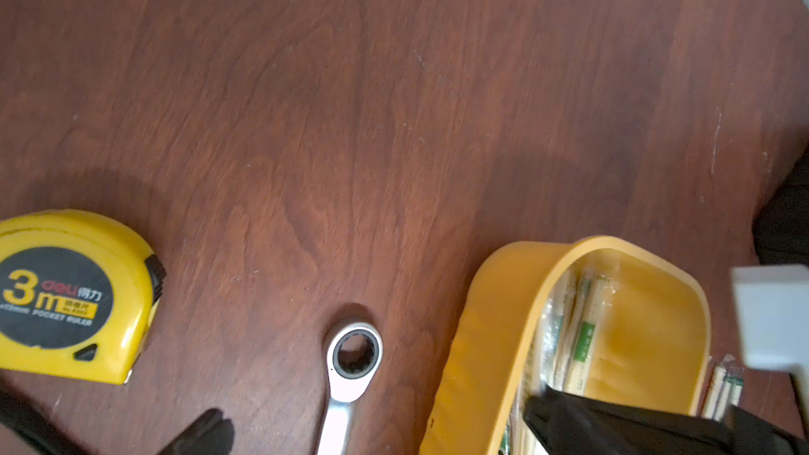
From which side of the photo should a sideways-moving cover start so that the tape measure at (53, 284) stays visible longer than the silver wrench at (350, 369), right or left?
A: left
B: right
B
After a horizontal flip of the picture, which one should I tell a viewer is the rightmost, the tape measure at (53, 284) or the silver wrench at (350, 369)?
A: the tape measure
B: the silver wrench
A
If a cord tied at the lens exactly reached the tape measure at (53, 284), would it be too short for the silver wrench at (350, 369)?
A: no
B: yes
B
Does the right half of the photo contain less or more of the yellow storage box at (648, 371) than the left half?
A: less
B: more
B
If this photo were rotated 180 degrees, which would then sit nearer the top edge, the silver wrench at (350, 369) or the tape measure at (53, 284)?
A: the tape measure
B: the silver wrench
B
